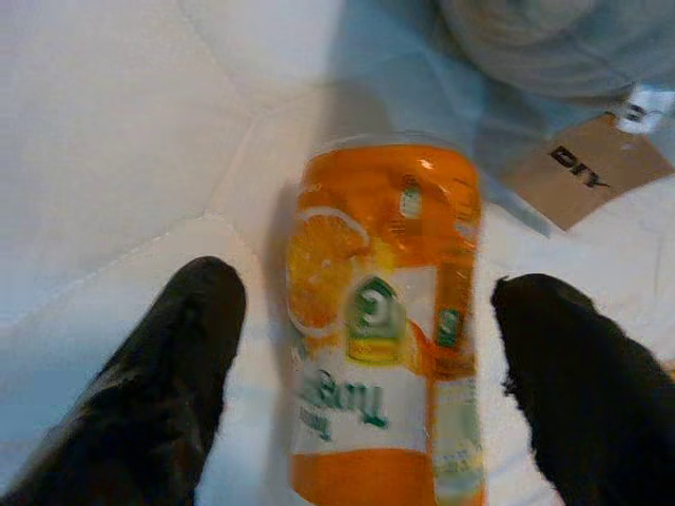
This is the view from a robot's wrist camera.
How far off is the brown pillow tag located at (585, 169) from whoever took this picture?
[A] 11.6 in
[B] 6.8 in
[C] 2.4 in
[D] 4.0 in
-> [B]
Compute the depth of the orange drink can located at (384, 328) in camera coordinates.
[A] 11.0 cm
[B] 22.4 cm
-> [A]
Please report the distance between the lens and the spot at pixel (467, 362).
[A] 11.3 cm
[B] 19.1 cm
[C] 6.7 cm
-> [A]
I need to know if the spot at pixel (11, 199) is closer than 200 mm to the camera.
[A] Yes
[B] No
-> [A]
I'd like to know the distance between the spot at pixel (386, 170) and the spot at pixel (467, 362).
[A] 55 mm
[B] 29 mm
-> [A]
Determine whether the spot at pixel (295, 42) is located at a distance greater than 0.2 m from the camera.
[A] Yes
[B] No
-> [B]
